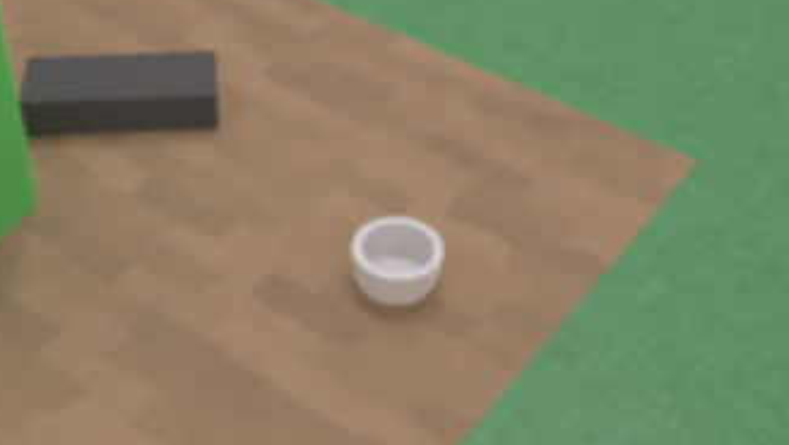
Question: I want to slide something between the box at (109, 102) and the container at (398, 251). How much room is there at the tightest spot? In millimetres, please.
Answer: 123

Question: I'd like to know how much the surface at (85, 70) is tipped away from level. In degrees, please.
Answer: 0

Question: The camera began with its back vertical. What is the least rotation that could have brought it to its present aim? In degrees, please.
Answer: 42

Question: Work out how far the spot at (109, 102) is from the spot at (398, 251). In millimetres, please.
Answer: 175

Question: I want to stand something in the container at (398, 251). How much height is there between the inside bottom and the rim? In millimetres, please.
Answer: 17

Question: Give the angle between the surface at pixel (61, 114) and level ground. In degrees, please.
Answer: 89

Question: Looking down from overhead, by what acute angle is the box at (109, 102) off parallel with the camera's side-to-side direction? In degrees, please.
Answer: 8

